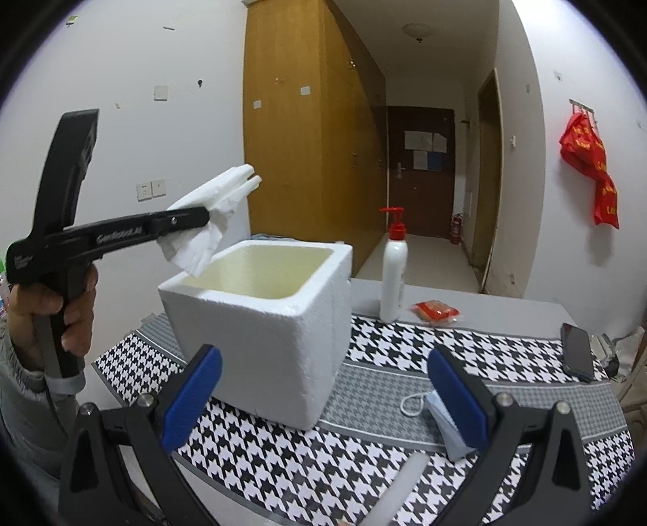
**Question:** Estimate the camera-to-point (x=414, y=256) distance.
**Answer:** approx. 113.0 inches

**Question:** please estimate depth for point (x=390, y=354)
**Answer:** approx. 14.1 inches

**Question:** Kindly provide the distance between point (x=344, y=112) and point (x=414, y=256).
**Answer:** approx. 74.4 inches

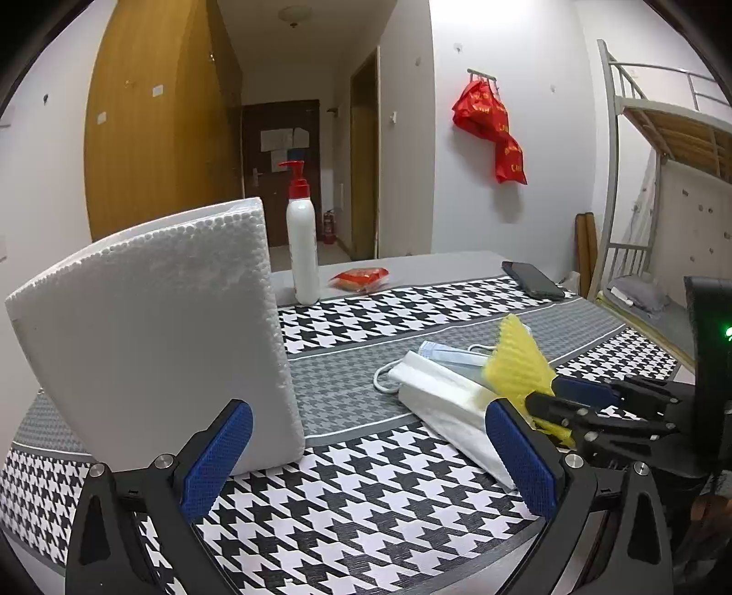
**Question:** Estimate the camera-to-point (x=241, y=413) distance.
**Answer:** approx. 3.8 inches

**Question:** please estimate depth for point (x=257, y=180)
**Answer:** approx. 126.0 inches

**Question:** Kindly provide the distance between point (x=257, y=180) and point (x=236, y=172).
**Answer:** approx. 19.2 inches

